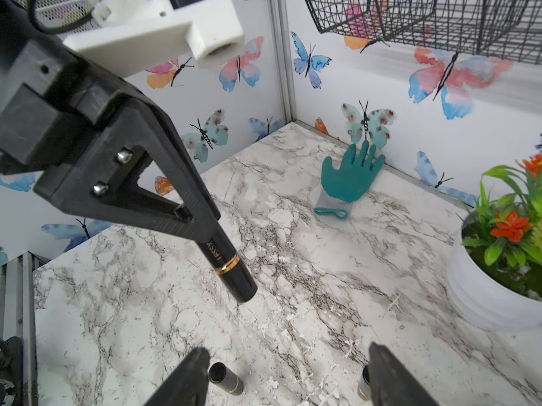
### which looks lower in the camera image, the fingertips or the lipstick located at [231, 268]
the fingertips

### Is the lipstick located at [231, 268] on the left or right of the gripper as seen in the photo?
left

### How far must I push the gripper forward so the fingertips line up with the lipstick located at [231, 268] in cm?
7 cm

